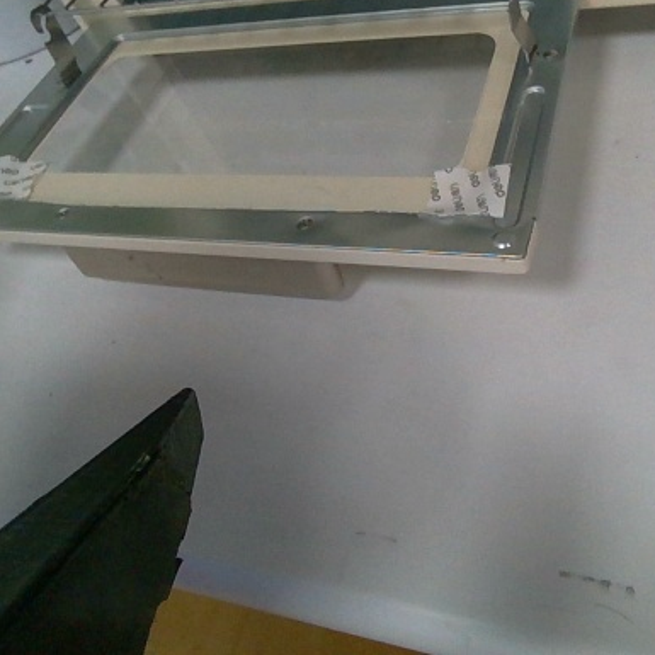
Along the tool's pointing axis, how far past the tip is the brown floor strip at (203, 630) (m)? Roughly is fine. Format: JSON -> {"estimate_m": 0.05}
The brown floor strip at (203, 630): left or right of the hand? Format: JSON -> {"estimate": "left"}
